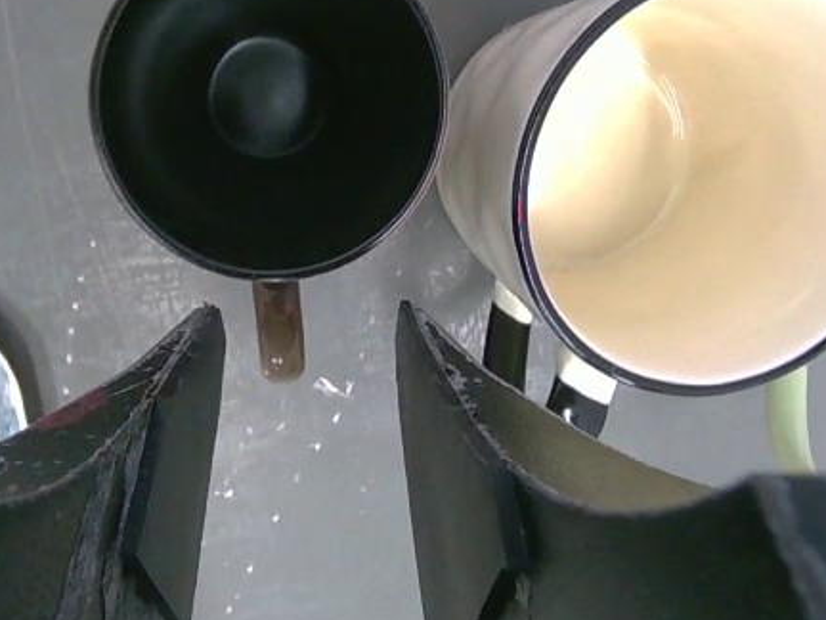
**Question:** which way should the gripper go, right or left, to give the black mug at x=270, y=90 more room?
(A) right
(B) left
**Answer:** (A)

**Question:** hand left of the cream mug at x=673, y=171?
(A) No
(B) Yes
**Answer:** (B)

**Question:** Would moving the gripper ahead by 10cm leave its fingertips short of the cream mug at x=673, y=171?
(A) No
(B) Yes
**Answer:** (A)

